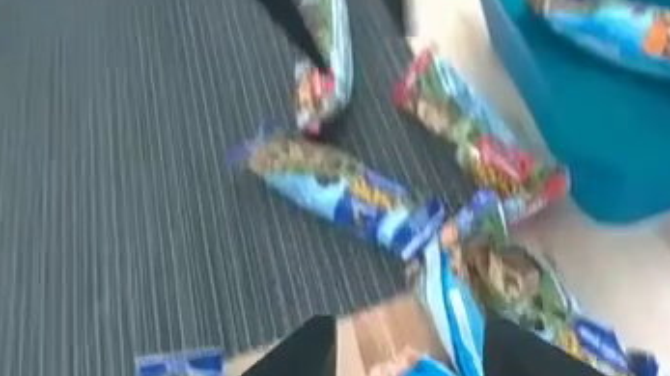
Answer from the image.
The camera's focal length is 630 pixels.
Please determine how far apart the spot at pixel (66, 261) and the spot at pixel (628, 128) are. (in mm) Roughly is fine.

338

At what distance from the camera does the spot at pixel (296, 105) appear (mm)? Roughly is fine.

397

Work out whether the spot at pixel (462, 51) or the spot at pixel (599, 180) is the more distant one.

spot at pixel (462, 51)

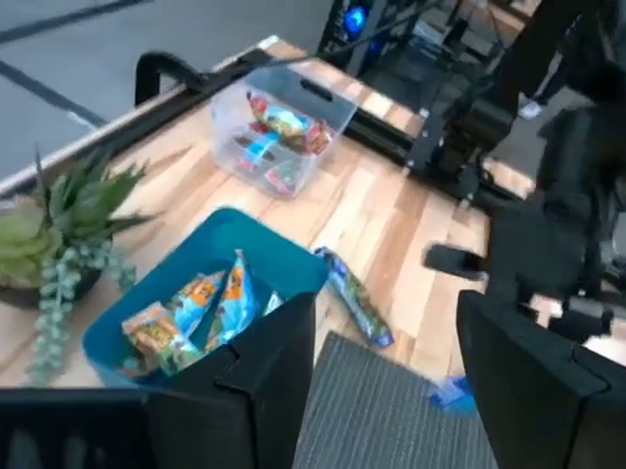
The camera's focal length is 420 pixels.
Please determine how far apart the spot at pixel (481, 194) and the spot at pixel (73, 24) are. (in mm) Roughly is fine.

2282

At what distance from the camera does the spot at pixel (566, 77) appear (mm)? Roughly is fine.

287

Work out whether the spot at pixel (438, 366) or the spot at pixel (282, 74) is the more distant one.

spot at pixel (282, 74)

